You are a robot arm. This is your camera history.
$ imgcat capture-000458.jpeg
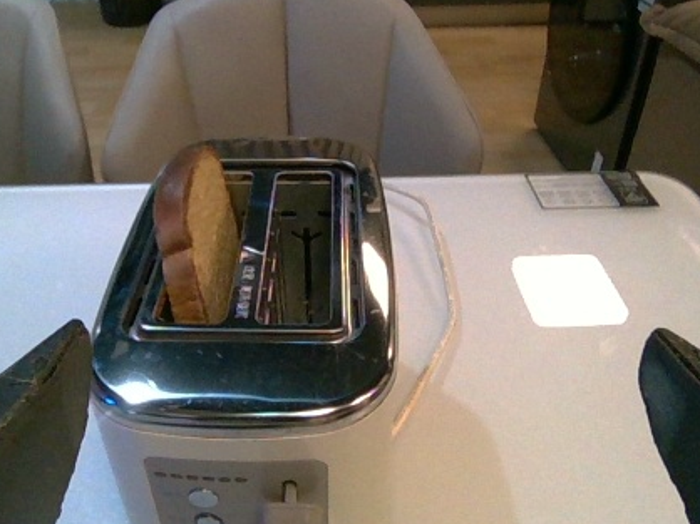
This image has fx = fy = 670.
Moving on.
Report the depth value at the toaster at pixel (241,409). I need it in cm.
28.6 cm.
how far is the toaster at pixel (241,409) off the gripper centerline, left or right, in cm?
Left by 3.8 cm.
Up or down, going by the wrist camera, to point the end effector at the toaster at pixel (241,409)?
Down.
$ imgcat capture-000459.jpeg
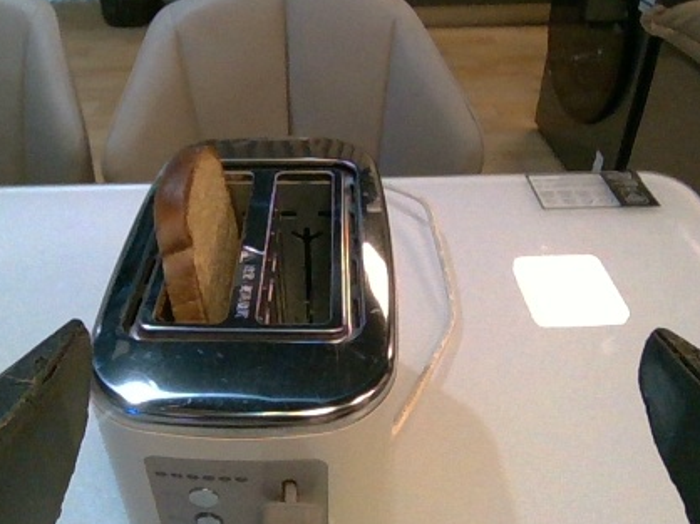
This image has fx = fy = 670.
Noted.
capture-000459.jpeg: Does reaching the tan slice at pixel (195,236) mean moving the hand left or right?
Left.
